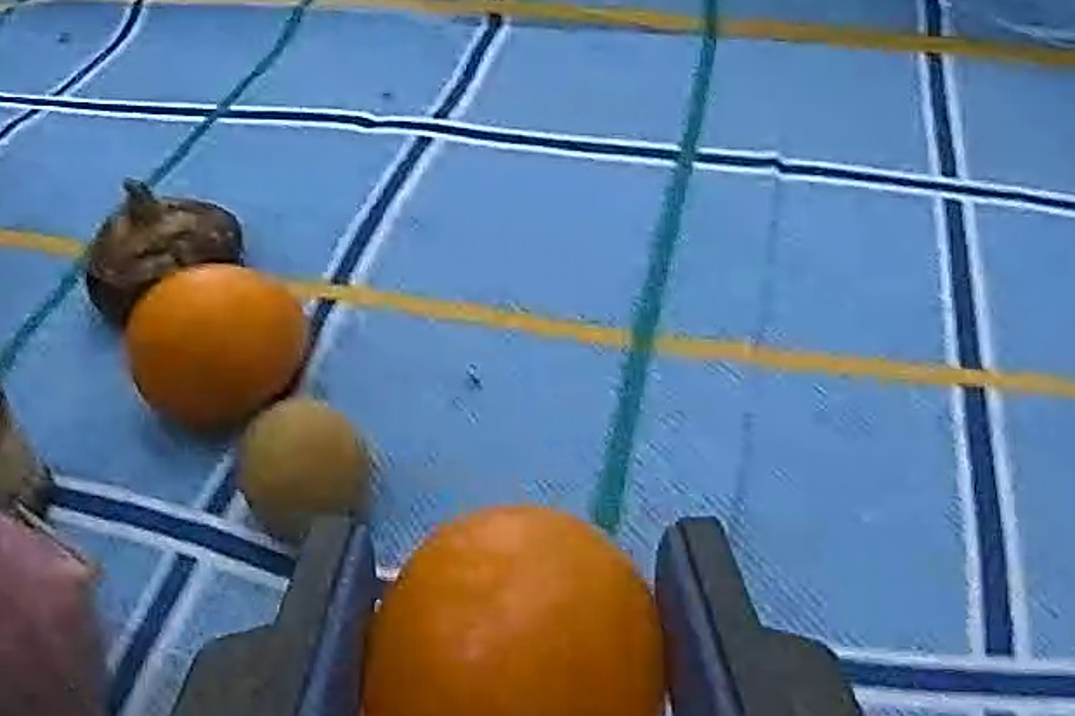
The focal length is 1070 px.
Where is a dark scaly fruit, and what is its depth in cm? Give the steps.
Location: (151, 233)
Edges: (84, 276), (217, 204)
Span in the image = √((217 − 84)² + (276 − 204)²) = 151 px
Real span ≈ 3.9 cm
Depth = focal length × real span ÷ span in the image = 1070 × 3.9 ÷ 151 = 27.6 cm
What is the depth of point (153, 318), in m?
0.221
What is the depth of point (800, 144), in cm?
30.2
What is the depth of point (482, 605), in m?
0.107
